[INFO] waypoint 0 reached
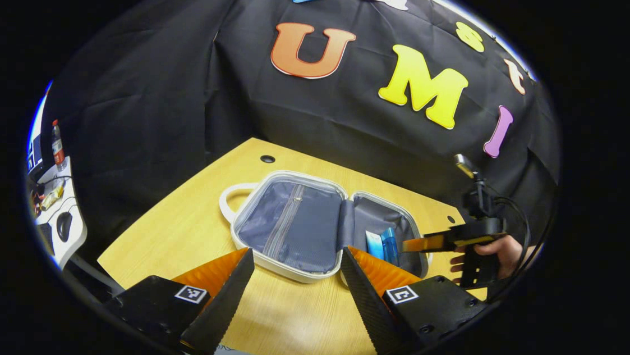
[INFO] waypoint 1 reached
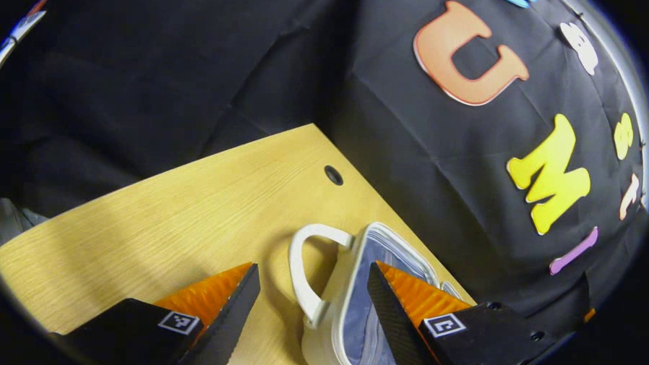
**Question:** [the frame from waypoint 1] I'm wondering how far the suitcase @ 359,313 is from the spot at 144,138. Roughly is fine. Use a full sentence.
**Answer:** The direct distance between the spot at 144,138 and the suitcase @ 359,313 works out to 0.61 m.

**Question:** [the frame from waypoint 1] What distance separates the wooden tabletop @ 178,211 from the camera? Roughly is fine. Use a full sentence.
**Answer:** The distance from the camera to the wooden tabletop @ 178,211 comes out to 0.18 m.

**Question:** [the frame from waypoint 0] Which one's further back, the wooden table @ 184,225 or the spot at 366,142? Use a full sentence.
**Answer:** Out of the wooden table @ 184,225 and the spot at 366,142, the one further from the camera is the spot at 366,142.

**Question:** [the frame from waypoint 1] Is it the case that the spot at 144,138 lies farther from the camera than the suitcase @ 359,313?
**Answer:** yep

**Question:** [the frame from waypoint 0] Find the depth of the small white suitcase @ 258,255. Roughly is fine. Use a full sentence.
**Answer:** From the lens, the small white suitcase @ 258,255 is about 0.24 m away.

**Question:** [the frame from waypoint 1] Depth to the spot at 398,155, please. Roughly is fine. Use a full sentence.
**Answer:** The distance between the lens and the spot at 398,155 is 0.53 m.

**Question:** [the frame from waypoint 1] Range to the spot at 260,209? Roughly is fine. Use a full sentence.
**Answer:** Measured from the camera, the spot at 260,209 is 0.26 m away.

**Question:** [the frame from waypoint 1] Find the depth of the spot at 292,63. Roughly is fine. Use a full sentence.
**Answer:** Looking through the camera, the spot at 292,63 is about 0.47 m away.

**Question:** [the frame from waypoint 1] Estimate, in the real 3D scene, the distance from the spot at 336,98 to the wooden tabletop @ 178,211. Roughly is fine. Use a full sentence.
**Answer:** The vector from the spot at 336,98 to the wooden tabletop @ 178,211 has a length of 0.45 m.

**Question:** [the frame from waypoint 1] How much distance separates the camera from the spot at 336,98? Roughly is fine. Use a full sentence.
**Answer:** The depth of the spot at 336,98 is 0.51 m.

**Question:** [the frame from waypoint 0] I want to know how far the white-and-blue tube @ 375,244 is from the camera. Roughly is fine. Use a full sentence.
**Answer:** From where the picture was taken, the white-and-blue tube @ 375,244 is about 0.38 m away.

